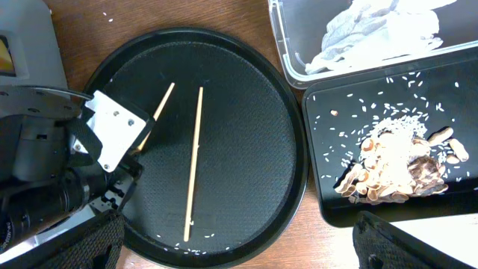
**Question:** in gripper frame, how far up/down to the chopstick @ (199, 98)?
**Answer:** The up/down offset of the chopstick @ (199, 98) from the tool axis, in the tool frame, is 29 millimeters down.

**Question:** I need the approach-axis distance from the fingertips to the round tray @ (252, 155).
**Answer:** About 236 millimeters.

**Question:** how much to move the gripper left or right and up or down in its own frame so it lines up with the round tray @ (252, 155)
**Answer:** It's 21 millimeters to the right and 105 millimeters down in the gripper's frame.

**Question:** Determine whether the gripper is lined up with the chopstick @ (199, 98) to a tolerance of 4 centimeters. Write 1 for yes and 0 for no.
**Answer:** 0

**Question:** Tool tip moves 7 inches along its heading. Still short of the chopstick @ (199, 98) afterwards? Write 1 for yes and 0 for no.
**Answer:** 1

